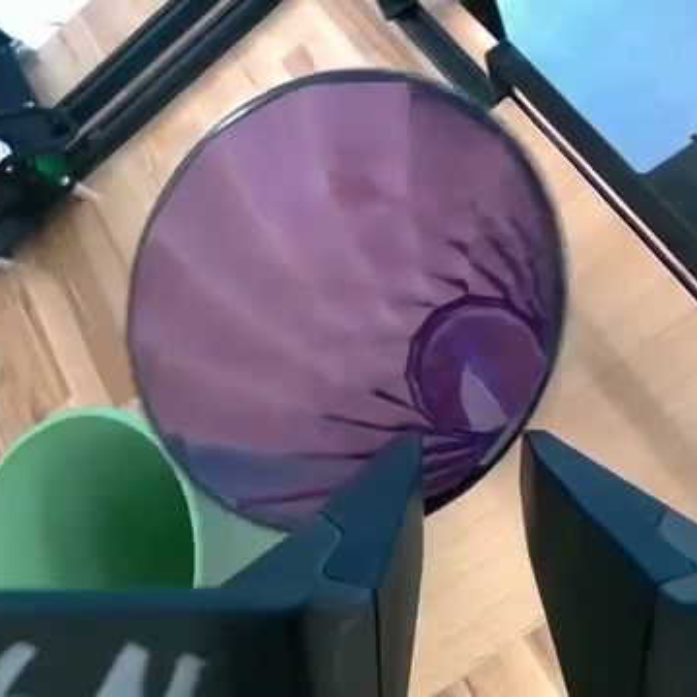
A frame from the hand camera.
Q1. How big is the gap between the gripper tips and the green cup?
A) 16.2 cm B) 9.8 cm
A1. A) 16.2 cm

